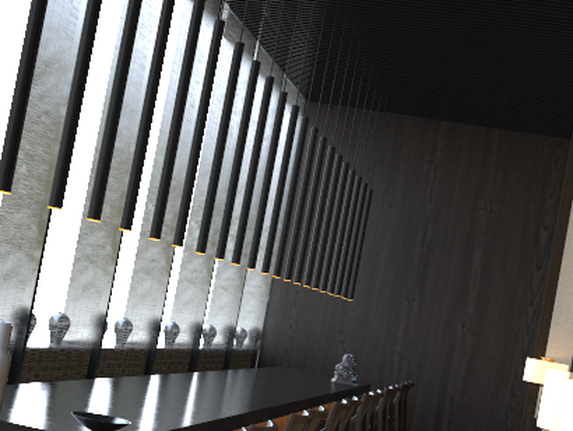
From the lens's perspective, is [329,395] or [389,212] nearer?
[329,395]

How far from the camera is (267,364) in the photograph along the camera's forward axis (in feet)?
49.7

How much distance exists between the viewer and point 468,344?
581 inches

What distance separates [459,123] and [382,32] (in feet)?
13.3

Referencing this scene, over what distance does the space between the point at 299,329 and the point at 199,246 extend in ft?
26.4

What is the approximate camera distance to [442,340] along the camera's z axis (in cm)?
1481

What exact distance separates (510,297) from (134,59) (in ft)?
23.0

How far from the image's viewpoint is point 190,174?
6730 millimetres

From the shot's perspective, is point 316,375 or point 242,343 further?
point 242,343

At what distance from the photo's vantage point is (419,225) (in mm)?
15008

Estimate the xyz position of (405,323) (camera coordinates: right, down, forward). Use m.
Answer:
(1.43, 1.30, 14.91)

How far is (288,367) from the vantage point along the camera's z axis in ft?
49.6

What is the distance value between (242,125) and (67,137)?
2.89 m

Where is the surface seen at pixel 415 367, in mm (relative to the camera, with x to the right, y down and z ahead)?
(1543, 1817, 14833)

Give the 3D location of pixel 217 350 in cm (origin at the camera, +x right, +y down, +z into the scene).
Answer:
(-75, 146, 1330)

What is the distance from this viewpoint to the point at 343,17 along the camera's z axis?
35.6ft

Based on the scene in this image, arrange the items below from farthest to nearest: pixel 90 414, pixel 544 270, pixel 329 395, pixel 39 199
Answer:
pixel 544 270 → pixel 329 395 → pixel 39 199 → pixel 90 414

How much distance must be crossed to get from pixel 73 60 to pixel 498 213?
26.2ft

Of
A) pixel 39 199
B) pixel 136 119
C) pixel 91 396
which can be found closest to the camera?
pixel 91 396

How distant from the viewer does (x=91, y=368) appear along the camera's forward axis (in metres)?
9.29

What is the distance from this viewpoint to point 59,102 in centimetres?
796

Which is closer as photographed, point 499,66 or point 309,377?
point 499,66

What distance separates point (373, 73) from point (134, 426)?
8013 millimetres
